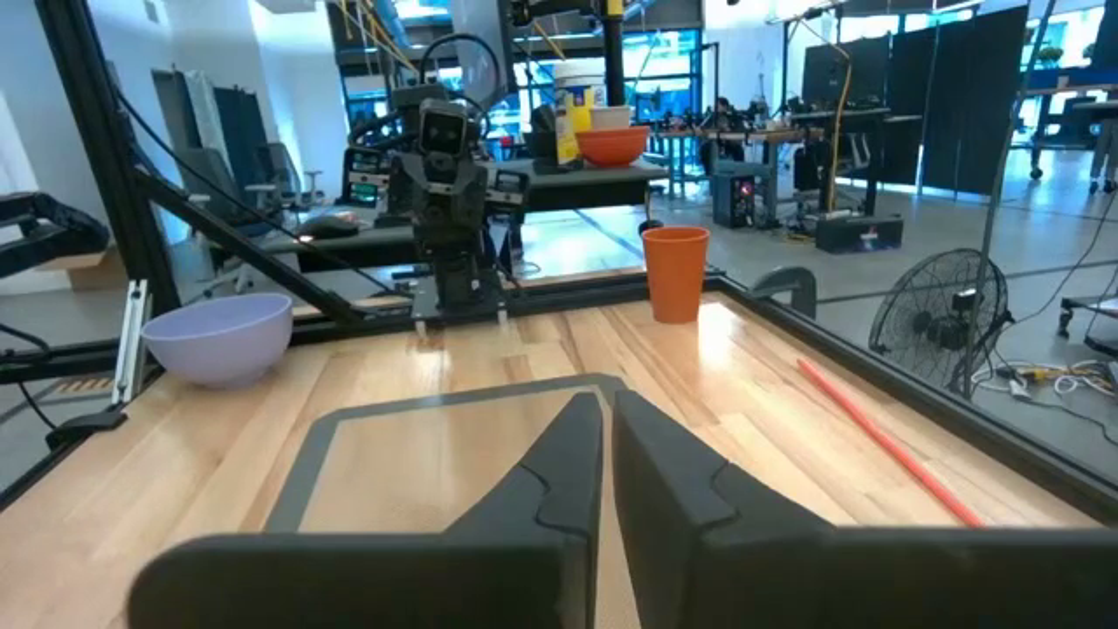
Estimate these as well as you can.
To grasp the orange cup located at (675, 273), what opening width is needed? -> about 71 mm
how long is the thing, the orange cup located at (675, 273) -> about 126 mm
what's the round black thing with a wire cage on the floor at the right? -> A fan
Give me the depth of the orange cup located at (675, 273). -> about 679 mm
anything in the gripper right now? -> No, the fingers are closed together with nothing visible between them.
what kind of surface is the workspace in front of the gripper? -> A light wooden tabletop
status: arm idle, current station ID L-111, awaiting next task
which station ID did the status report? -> The status reported station ID L-111.
